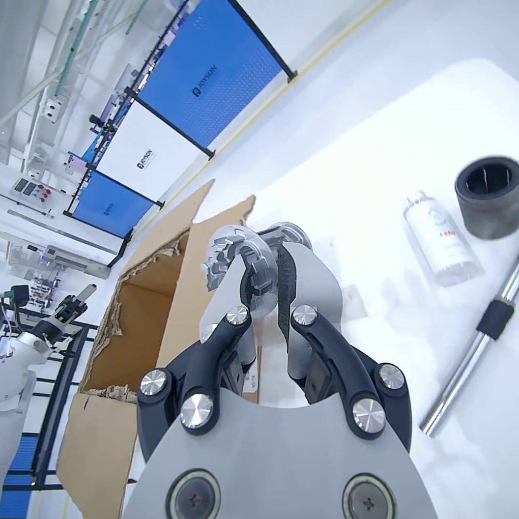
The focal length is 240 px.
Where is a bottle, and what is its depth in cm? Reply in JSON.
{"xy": [442, 241], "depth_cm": 23.0}
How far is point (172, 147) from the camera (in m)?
3.136
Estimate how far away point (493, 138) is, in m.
0.271
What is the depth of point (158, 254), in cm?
41.6
